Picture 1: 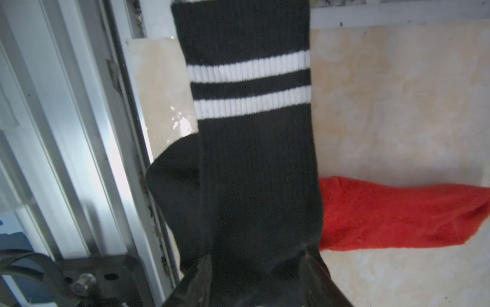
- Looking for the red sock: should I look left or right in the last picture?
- right
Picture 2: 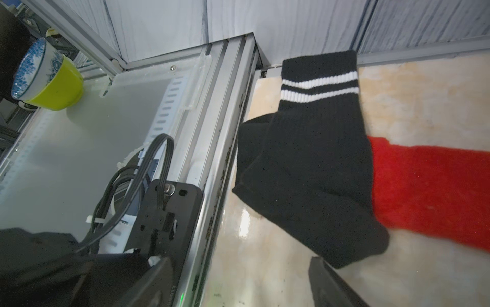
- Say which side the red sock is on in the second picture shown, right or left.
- right
